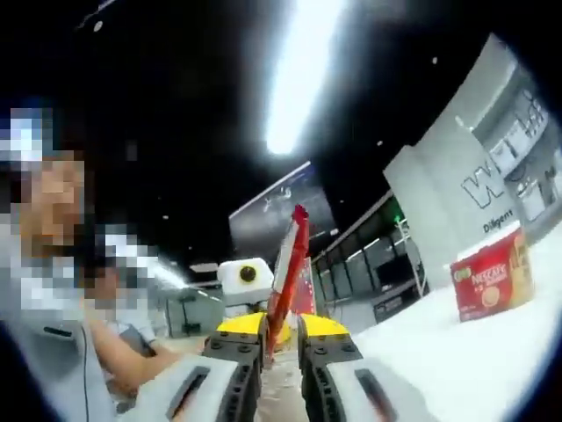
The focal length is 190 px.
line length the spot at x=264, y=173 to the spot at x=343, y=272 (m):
3.6
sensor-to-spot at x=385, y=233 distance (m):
3.5
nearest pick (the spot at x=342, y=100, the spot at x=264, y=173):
spot at x=342, y=100
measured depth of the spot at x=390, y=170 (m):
2.5
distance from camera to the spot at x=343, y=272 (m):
4.8
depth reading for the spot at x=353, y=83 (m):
1.4
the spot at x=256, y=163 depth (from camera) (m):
2.3
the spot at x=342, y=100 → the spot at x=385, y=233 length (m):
2.9
